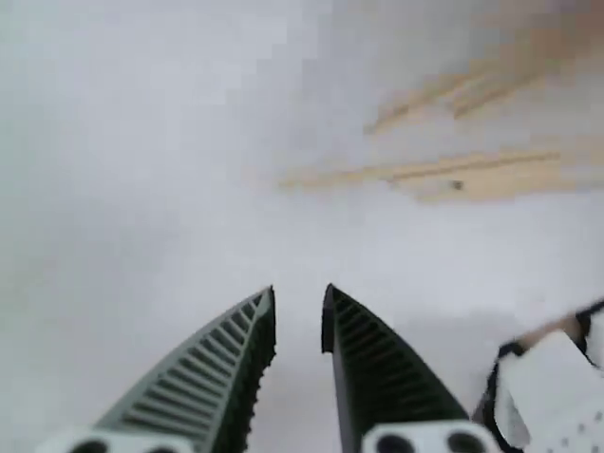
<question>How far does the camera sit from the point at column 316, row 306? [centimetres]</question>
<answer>Along the camera's viewing axis, the point at column 316, row 306 is 25.5 centimetres out.</answer>
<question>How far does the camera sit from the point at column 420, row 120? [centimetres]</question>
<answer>Along the camera's viewing axis, the point at column 420, row 120 is 21.7 centimetres out.</answer>
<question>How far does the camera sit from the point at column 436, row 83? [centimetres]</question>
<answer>Along the camera's viewing axis, the point at column 436, row 83 is 21.1 centimetres out.</answer>
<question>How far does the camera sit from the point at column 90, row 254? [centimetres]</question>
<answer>Along the camera's viewing axis, the point at column 90, row 254 is 25.2 centimetres out.</answer>
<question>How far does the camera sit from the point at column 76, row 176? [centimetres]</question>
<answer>Along the camera's viewing axis, the point at column 76, row 176 is 23.8 centimetres out.</answer>
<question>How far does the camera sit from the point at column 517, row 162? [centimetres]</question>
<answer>Along the camera's viewing axis, the point at column 517, row 162 is 22.0 centimetres out.</answer>
